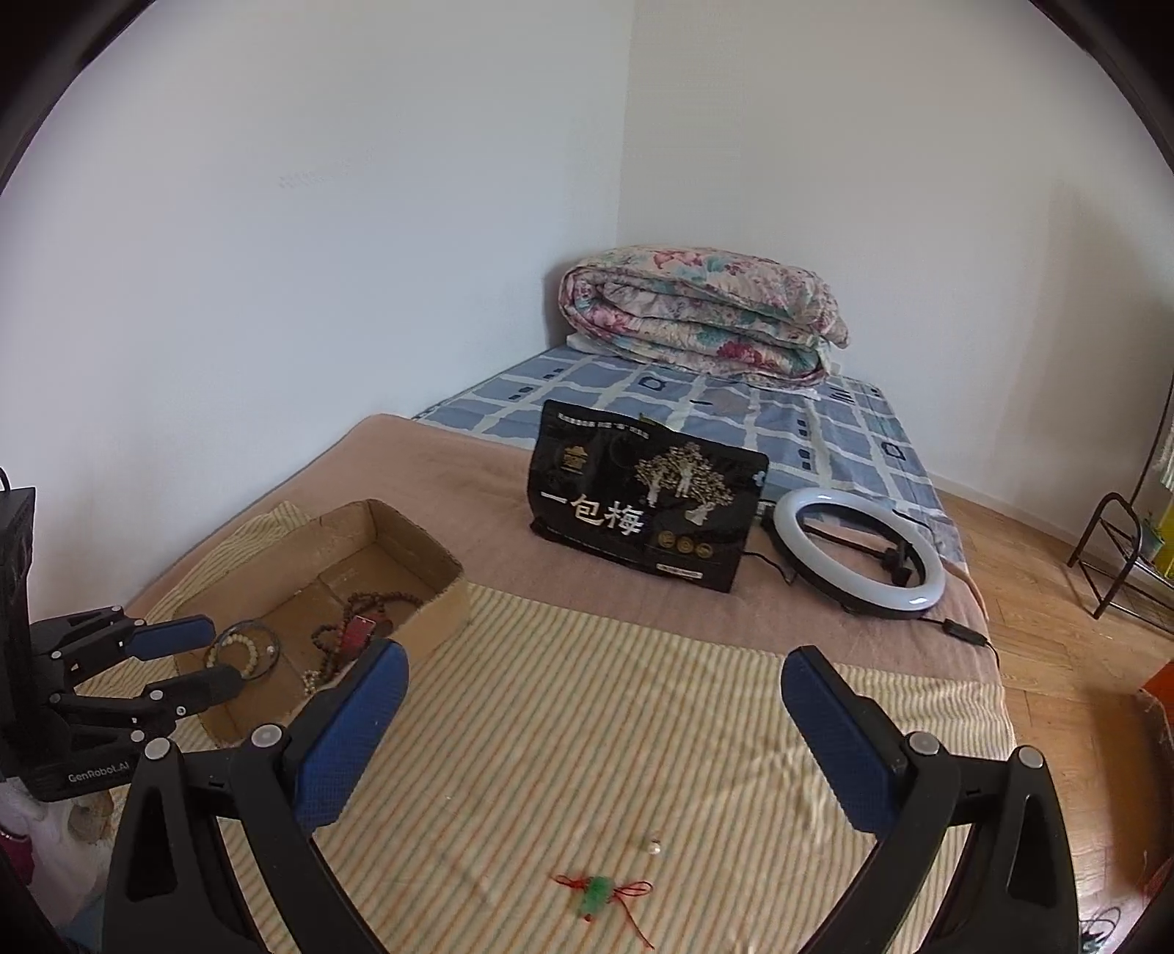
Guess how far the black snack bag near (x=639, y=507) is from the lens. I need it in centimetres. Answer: around 44.7 cm
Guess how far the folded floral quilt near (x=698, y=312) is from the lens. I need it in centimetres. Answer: around 102.6 cm
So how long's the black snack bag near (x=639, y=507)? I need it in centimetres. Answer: around 23.3 cm
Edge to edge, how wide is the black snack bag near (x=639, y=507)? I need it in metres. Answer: around 0.150 m
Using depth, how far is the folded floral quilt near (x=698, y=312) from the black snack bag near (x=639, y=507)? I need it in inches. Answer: around 31.1 in
